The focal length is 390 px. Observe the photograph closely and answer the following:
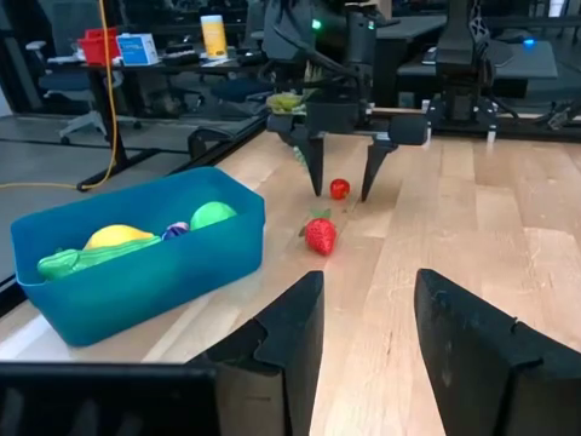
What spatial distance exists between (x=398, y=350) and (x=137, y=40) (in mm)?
2256

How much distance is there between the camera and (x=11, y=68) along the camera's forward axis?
3929mm

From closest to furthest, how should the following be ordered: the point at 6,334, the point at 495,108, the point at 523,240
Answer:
1. the point at 6,334
2. the point at 523,240
3. the point at 495,108

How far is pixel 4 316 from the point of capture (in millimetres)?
350

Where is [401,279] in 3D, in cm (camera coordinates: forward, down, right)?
(33.7, 5.4, 9.8)

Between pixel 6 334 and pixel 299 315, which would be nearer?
pixel 299 315

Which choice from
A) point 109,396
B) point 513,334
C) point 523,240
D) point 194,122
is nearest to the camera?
point 109,396

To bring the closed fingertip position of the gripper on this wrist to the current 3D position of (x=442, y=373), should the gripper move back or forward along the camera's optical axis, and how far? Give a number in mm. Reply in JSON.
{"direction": "back", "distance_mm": 26}

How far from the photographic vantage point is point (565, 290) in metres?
0.30

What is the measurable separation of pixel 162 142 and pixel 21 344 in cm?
328.5

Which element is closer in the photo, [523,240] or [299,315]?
[299,315]

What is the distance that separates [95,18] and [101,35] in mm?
1201

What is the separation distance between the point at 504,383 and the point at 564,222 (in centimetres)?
42.4

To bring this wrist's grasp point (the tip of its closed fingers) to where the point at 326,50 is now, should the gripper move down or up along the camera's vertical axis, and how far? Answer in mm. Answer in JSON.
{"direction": "up", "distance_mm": 187}

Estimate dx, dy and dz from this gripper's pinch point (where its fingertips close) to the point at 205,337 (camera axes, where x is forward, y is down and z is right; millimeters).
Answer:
(191, 69, -84)

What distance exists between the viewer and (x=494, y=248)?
1.188 feet

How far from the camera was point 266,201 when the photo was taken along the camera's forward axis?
0.49 m

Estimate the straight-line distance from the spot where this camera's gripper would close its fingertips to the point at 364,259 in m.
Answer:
0.27

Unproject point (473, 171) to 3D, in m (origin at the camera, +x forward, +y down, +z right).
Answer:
(0.525, -0.065, 0.256)

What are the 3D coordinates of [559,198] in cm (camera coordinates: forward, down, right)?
(44.0, -2.4, 32.3)

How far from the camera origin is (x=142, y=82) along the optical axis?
3669 mm

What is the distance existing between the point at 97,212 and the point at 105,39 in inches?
84.99

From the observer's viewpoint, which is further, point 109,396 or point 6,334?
point 6,334

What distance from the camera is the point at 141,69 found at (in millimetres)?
2131

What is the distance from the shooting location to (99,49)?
2.28m

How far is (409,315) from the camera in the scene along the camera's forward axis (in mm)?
297

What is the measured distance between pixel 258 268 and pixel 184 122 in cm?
366.3
